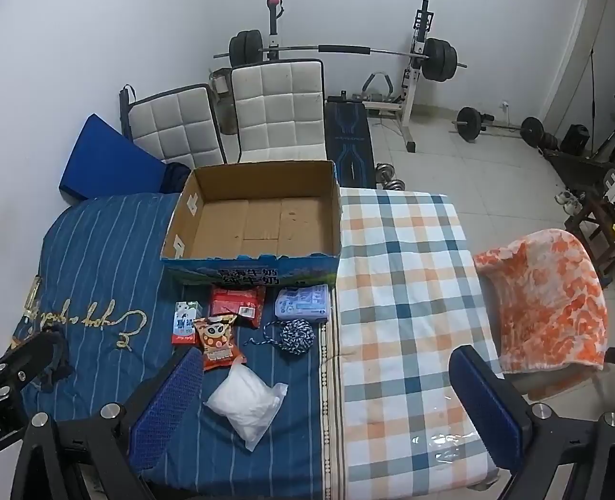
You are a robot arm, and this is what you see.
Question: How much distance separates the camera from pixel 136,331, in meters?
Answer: It's roughly 0.525 m from the lens.

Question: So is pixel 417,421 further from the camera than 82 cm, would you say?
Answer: nope

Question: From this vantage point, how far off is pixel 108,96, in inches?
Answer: Approximately 33.2 in.

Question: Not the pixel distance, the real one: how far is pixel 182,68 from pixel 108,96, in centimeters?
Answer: Roughly 71.9 cm in a straight line.

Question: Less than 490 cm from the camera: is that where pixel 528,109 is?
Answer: yep

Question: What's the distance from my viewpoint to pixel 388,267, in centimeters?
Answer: Around 59.6 cm.

